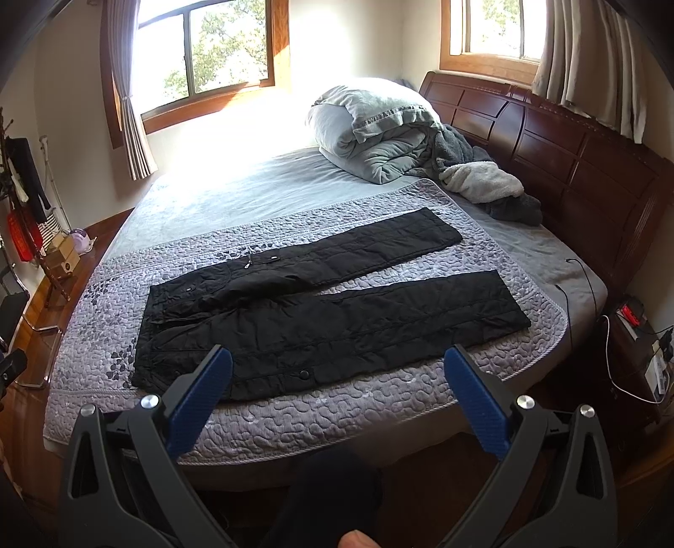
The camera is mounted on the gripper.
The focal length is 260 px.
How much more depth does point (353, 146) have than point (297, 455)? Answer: approx. 727 mm
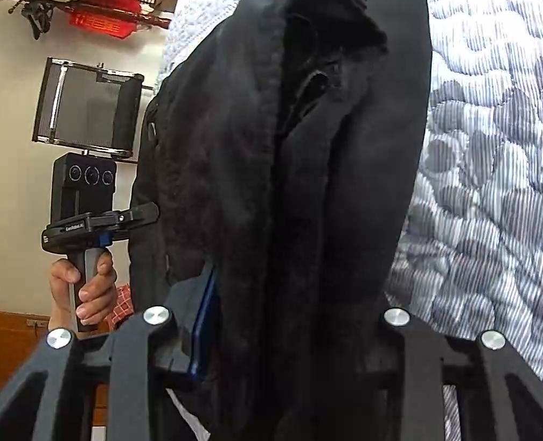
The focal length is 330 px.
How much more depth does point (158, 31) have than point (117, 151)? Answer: approx. 349 mm
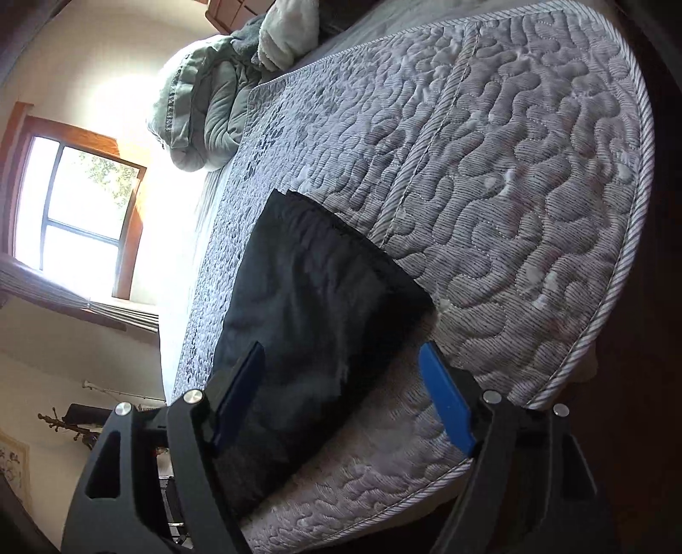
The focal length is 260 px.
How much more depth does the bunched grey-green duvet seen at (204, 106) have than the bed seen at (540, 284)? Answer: approx. 585 mm
